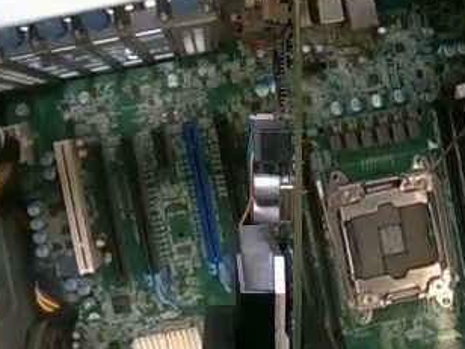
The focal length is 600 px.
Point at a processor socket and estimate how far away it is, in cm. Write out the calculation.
Position in the image: (387, 222)
Opposite edges: (382, 179), (391, 303)
Size in pixels = √((391 − 382)² + (303 − 179)²) = 124 px
Physical size ≈ 8.1 cm
Depth = focal length × physical size ÷ size in pixels = 600 × 8.1 ÷ 124 = 39.2 cm
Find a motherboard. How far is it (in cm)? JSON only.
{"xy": [135, 151], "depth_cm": 38.3}
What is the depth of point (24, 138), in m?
0.374
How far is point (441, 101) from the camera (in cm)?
38.6
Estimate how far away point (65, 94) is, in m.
0.385
